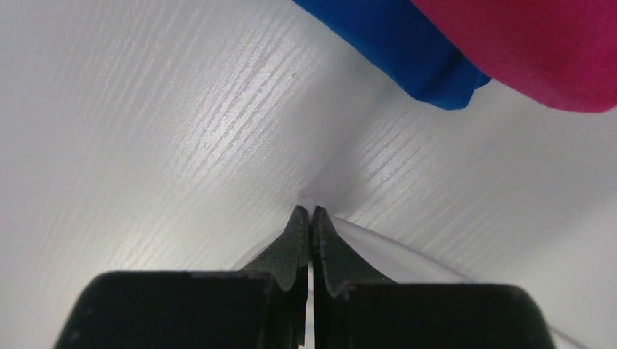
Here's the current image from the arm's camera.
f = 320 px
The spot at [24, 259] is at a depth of 170 millimeters.
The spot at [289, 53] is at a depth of 123 millimeters.
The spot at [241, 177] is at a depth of 145 millimeters.
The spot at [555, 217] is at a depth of 146 millimeters.
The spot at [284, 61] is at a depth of 124 millimeters.
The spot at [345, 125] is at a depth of 133 millimeters.
